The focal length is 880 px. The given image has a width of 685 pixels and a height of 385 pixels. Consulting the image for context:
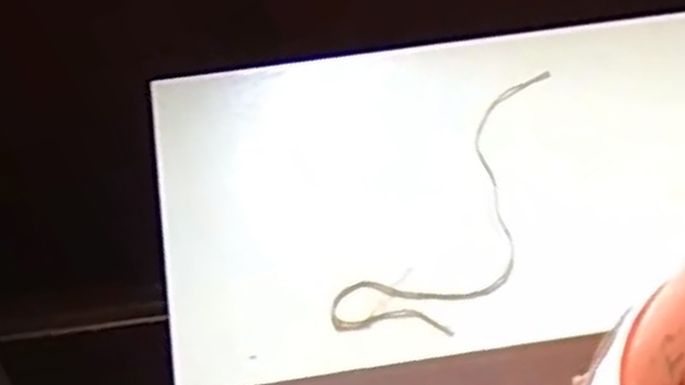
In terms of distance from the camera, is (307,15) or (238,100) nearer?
(238,100)

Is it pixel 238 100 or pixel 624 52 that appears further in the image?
pixel 624 52

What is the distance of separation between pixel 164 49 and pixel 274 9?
14.2cm

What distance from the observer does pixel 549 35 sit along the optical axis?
770 millimetres

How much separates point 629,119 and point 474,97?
141 mm

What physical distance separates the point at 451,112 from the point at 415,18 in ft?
1.316

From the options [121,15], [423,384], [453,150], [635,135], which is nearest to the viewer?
[423,384]

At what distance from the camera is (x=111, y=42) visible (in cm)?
102.2

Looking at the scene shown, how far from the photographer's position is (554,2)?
3.511 ft

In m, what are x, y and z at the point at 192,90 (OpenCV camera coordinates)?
(-0.122, -0.083, 0.708)

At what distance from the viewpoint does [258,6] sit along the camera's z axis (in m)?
1.028

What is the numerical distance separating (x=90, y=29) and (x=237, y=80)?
1.129ft

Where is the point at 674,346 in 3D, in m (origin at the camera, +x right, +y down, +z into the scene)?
(0.122, 0.057, 0.330)

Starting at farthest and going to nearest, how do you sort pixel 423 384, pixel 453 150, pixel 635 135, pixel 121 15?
pixel 121 15, pixel 635 135, pixel 453 150, pixel 423 384

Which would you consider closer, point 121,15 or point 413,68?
point 413,68

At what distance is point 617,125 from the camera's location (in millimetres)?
753

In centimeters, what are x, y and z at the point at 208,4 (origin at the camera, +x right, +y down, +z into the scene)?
(-15.6, -21.8, 101.5)

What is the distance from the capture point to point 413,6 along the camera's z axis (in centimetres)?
106.7

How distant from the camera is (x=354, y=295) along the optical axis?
1.952 feet

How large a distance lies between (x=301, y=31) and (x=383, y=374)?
0.608m

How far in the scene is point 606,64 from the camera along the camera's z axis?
0.769 metres

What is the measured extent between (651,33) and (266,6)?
44.6 cm

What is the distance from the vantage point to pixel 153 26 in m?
1.013
